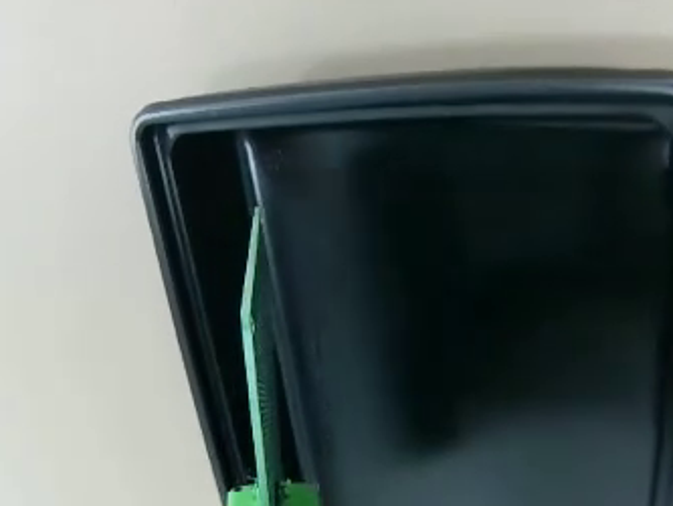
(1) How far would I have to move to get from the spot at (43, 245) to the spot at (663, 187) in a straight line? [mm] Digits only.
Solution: 233
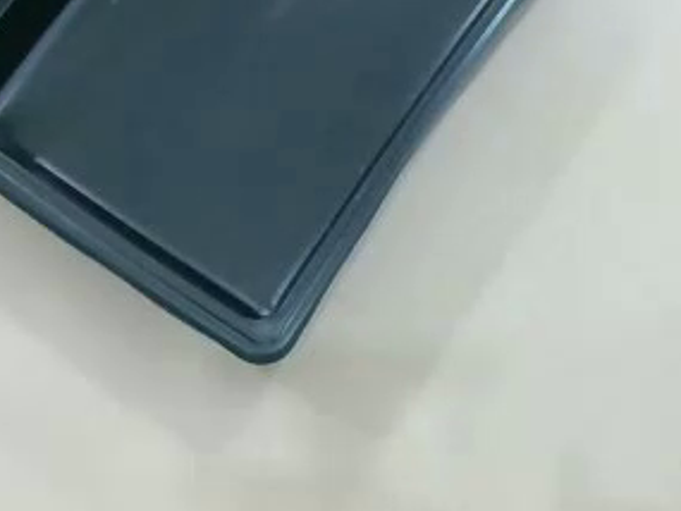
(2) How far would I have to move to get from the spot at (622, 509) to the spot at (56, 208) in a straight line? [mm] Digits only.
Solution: 184
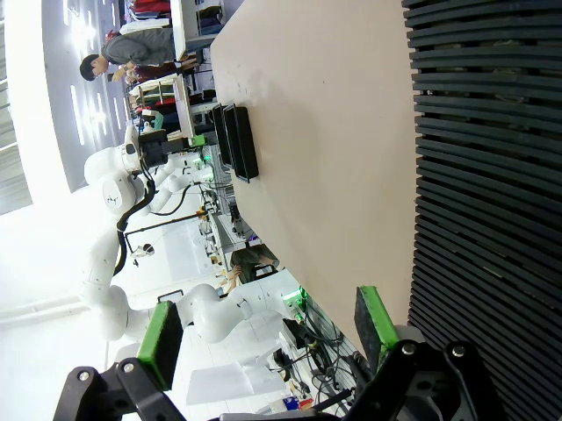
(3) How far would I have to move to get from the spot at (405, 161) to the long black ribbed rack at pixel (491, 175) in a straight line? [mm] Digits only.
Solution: 105
